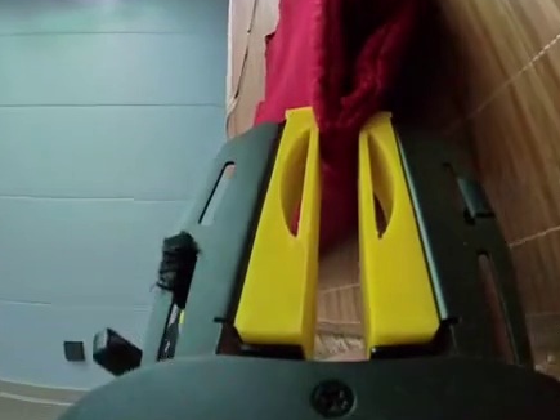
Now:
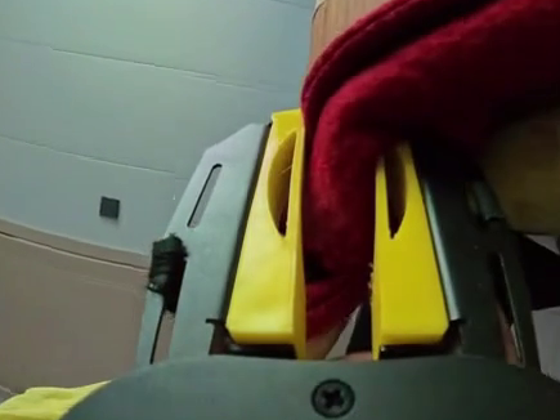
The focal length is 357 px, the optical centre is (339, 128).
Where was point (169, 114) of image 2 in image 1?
[115, 241]
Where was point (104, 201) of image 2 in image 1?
[68, 345]
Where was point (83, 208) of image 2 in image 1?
[50, 354]
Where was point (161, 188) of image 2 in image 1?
[124, 317]
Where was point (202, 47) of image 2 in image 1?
[133, 166]
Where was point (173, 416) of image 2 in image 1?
on the gripper
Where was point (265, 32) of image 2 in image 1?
[192, 138]
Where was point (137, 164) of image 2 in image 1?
[95, 297]
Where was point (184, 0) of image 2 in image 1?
[107, 122]
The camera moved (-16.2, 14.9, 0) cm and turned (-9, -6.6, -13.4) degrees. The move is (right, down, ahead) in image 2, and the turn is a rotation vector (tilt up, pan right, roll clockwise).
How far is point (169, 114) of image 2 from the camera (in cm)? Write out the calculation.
Match in image 1: (115, 241)
Lens distortion: too large to triangulate
Depth ≈ 196.2 cm
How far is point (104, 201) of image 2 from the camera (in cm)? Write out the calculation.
Match in image 1: (68, 345)
Lens distortion: too large to triangulate
Depth ≈ 174.4 cm
